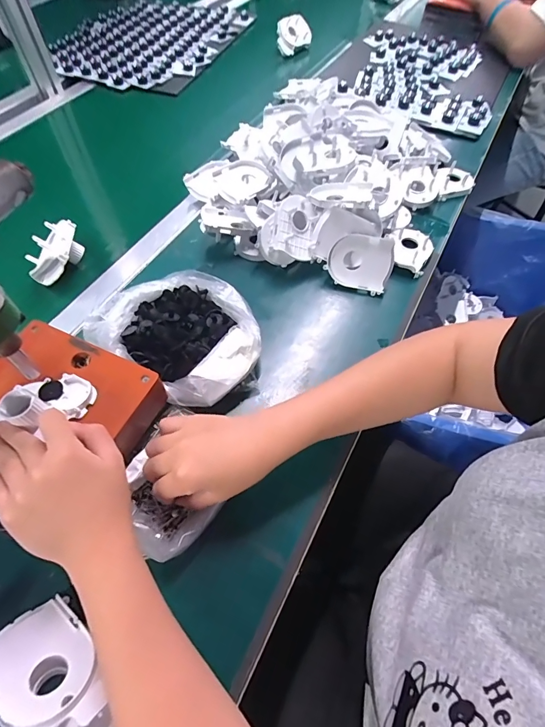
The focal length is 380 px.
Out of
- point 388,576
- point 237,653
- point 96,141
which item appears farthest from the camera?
point 96,141

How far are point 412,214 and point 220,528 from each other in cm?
50.4

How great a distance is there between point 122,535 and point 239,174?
50.6cm

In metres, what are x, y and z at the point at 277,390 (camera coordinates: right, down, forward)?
(0.006, 0.030, 0.426)

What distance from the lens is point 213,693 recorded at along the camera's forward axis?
24.4 centimetres

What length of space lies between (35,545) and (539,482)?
1.105 ft

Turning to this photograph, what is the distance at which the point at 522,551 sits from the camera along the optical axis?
0.740 ft

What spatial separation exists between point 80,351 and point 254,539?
0.240 m

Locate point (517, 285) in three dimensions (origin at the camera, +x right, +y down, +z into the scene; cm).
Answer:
(56.2, -17.9, 87.3)

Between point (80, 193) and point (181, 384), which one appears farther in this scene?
point (80, 193)

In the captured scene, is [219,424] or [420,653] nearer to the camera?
[420,653]

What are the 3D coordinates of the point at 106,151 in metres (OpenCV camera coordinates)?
(-0.376, -0.481, 0.862)

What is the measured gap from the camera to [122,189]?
0.934m

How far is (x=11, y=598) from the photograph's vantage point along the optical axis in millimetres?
313

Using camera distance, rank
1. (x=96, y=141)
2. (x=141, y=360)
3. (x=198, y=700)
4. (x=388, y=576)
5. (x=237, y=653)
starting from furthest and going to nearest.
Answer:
(x=96, y=141), (x=141, y=360), (x=388, y=576), (x=237, y=653), (x=198, y=700)

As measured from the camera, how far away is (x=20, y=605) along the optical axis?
309 mm

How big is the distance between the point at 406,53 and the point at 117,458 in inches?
39.71

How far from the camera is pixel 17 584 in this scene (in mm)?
321

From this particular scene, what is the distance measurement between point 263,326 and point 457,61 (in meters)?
0.785

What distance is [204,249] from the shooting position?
52.9cm

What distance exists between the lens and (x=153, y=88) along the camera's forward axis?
30.30 inches

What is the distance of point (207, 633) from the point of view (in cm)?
30.3

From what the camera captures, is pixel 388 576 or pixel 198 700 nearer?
pixel 198 700
